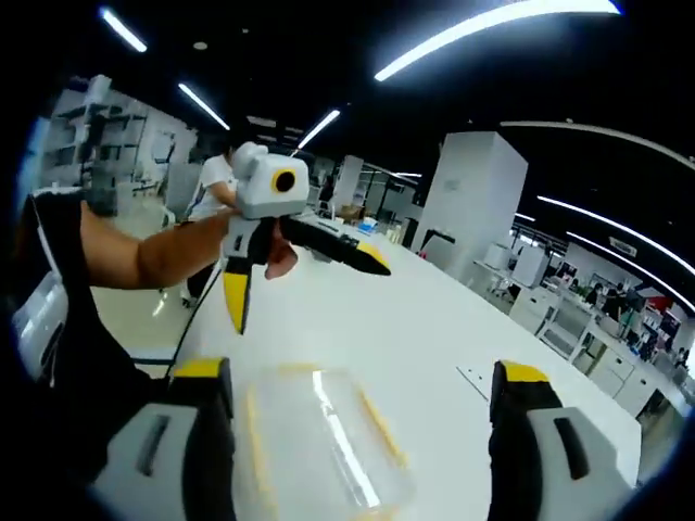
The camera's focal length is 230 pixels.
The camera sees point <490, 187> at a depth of 8.4 feet.
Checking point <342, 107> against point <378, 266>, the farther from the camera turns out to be point <342, 107>.
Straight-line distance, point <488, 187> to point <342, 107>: 9.6 feet.
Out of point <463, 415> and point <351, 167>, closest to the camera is point <463, 415>.
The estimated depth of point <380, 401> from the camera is 1.1 feet.
